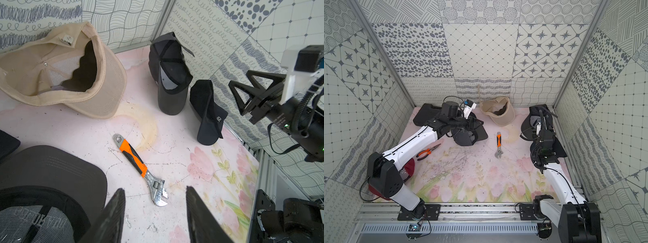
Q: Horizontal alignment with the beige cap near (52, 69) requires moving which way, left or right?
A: left
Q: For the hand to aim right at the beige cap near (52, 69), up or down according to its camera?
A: up
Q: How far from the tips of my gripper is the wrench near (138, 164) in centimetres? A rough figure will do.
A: 26
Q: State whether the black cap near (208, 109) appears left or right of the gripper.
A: right
